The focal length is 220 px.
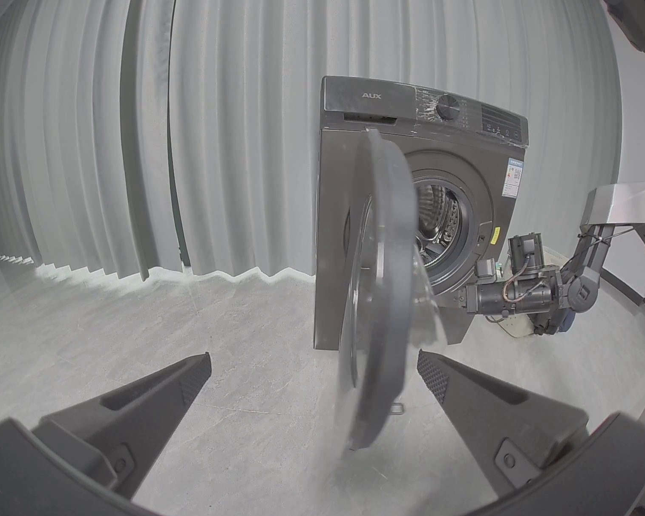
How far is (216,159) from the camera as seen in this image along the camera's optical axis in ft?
2.991

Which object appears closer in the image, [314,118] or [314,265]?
[314,118]

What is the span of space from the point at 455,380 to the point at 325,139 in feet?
1.662

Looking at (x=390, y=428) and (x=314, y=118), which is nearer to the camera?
(x=390, y=428)

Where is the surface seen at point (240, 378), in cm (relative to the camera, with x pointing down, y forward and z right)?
(40.3, 66.1, -26.5)

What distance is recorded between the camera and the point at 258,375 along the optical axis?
68.0cm

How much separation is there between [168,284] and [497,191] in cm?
149.7

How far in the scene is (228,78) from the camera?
76.8cm

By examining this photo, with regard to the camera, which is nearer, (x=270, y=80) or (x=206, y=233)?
(x=270, y=80)

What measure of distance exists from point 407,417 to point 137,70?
1.755m

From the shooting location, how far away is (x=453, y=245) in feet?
2.154

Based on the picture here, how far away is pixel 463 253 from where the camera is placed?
0.613 meters

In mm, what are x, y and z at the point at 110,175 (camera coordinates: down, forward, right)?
(-382, 740, -1006)

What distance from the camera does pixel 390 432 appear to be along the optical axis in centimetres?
52.6

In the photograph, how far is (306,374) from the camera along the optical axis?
0.701 m

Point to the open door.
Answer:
(378, 293)

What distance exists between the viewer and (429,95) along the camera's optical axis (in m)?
0.416

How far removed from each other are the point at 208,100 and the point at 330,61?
57.8 centimetres
